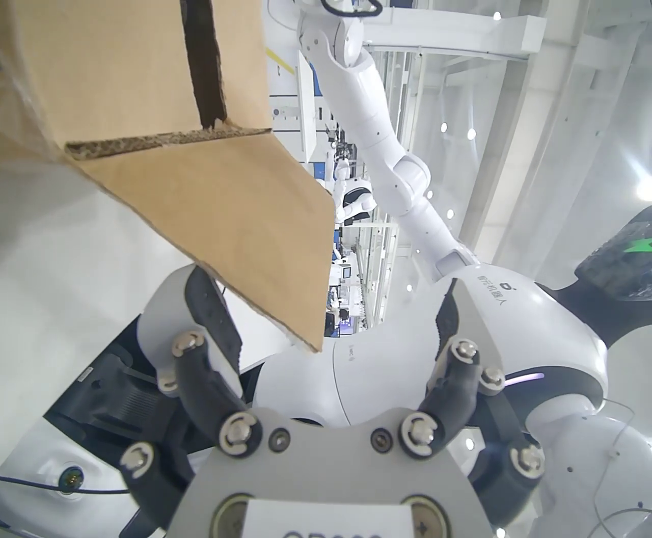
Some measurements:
### Guess how far point column 101, row 268 is from the lens.
9.8 inches

### How much distance separates the camera from point column 450, row 106?
218.2 inches

### Verify: point column 486, row 311 has smaller depth from the camera than point column 116, row 46. Answer yes or no.
No

### how far past point column 273, row 383 is point column 444, row 151, depth-wise
213.2 inches

